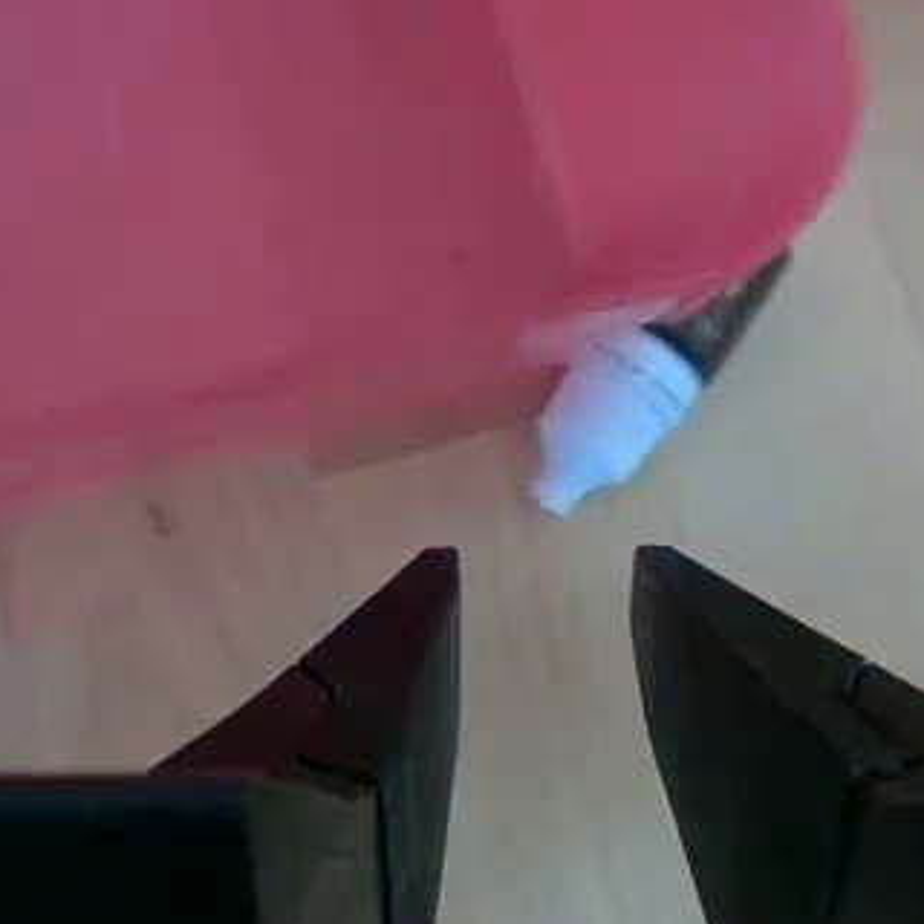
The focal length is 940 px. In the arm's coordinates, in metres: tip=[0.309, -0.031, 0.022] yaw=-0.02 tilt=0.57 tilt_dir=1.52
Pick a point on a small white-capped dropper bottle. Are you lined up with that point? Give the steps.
Small white-capped dropper bottle: pixel (636, 397)
Going straight down, the gripper lands at: (521, 589)
Gap right in the picture: about 0.014 m
Gap up in the picture: about 0.025 m
Picture right, in the arm's axes = (cos(yaw), sin(yaw)) = (cos(-0.02), sin(-0.02)) = (1.000, -0.020)
Picture up, in the arm's axes = (-sin(yaw), cos(yaw)) = (0.020, 1.000)
Move = gap right * picture right + gap up * picture up = 0.014 * (1.000, -0.020) + 0.025 * (0.020, 1.000) = (0.015, 0.025) m
Target = tip + move = (0.309, -0.031) + (0.015, 0.025) = (0.324, -0.006) m
Length of the move = sqrt(0.015^2 + 0.025^2) = 0.029 m
Lined up (within 0.02 m)? 0.029 >= 0.02, so no
